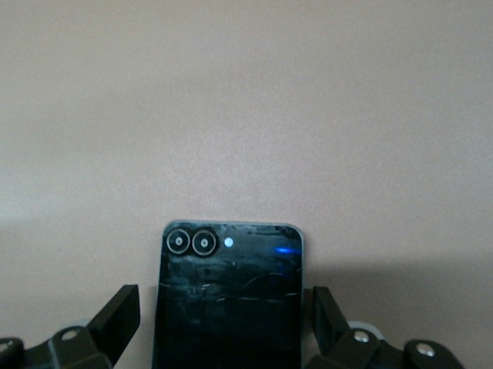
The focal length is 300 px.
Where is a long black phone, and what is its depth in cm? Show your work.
Pixel: (228, 311)
Edges: (157, 294), (302, 298)
Span in pixels = √((302 - 157)² + (298 - 294)²) = 145 px
True span ≈ 7.3 cm
Depth = focal length × true span / span in pixels = 300 × 7.3 / 145 = 15.1 cm
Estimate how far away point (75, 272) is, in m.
0.172
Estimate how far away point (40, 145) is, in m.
0.190
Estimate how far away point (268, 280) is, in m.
0.146
